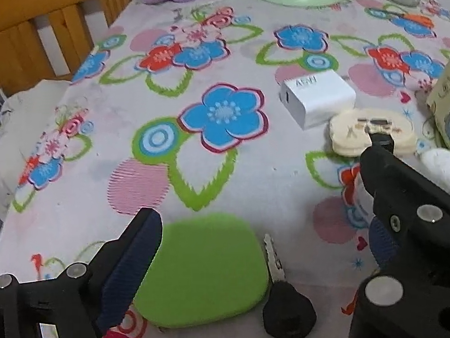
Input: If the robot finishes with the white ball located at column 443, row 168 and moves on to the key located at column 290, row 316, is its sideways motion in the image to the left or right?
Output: left
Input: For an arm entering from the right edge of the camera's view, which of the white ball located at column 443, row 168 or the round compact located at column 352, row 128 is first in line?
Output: the white ball
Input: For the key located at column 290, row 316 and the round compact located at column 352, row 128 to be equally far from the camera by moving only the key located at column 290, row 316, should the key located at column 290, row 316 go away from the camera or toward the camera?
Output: away from the camera
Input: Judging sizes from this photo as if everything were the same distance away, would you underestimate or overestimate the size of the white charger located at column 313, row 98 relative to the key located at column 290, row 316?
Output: underestimate
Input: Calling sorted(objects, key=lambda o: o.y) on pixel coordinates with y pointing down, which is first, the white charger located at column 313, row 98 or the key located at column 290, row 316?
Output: the white charger
